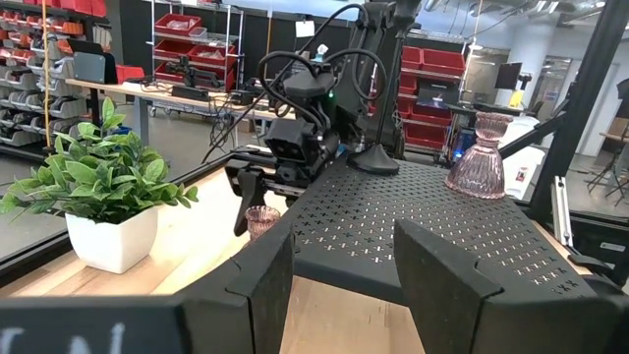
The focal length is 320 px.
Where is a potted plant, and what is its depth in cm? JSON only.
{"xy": [99, 182], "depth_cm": 29.7}
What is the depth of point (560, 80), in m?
3.798
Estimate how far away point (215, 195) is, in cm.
59.5
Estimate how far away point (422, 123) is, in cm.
431.0
